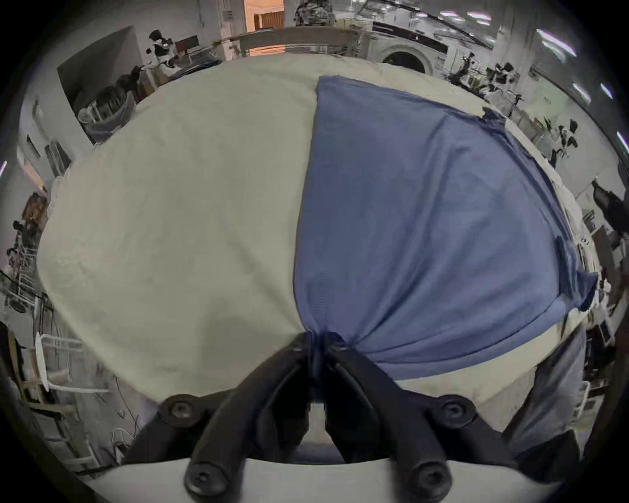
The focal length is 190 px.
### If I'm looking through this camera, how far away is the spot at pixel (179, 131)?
I'd estimate 19.2 cm.

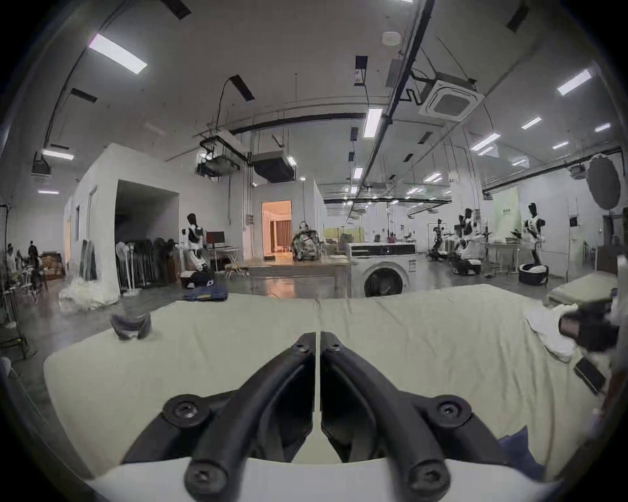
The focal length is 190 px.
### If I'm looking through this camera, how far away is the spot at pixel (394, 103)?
I'd estimate 275.0 cm.

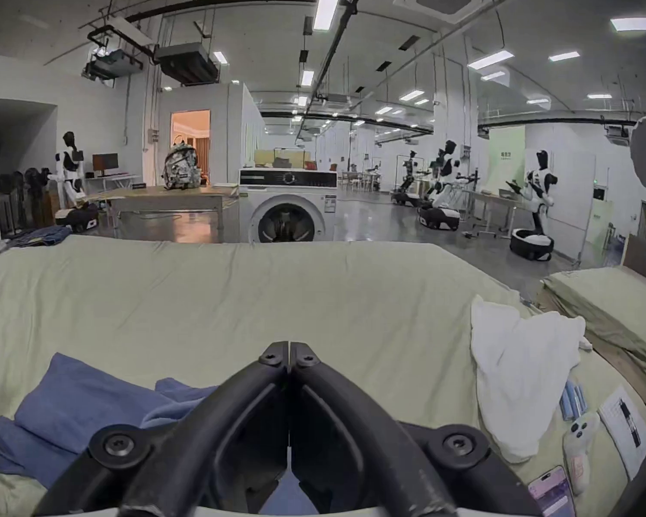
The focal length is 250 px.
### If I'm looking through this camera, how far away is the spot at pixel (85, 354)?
I'd estimate 26.8 cm.

